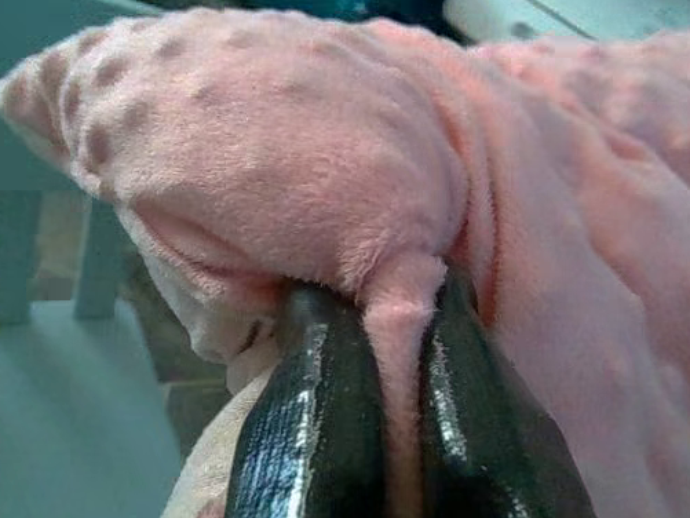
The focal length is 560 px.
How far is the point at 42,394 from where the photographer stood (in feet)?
1.946

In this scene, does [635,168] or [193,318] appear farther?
[635,168]

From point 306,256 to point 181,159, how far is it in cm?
3.0

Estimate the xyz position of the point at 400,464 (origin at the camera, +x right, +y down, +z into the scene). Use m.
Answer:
(0.007, 0.025, 0.067)

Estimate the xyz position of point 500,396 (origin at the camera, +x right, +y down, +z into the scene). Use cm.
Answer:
(1.8, 1.6, 6.4)

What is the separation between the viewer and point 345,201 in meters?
0.083

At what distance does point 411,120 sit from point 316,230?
0.031 m

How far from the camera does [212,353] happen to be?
0.120 metres

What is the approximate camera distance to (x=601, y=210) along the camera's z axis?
12.9cm

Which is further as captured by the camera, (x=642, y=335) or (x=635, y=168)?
(x=635, y=168)

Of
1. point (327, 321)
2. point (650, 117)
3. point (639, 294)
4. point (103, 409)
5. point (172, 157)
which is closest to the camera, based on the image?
point (327, 321)

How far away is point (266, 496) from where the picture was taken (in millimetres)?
59

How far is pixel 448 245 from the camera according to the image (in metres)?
0.094

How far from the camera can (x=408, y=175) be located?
0.087 m

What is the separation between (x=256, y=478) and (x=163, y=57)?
0.283 feet

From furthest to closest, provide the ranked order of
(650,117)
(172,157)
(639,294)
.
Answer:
(650,117) → (639,294) → (172,157)

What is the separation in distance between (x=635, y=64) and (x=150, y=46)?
15.4cm

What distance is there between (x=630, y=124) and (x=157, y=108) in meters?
0.130

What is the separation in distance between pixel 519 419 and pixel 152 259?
0.076 metres

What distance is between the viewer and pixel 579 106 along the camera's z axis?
157mm

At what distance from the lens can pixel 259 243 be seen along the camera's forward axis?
0.281 feet

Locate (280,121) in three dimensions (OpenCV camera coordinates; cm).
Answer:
(-1.1, -2.2, 9.1)

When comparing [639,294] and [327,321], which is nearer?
[327,321]
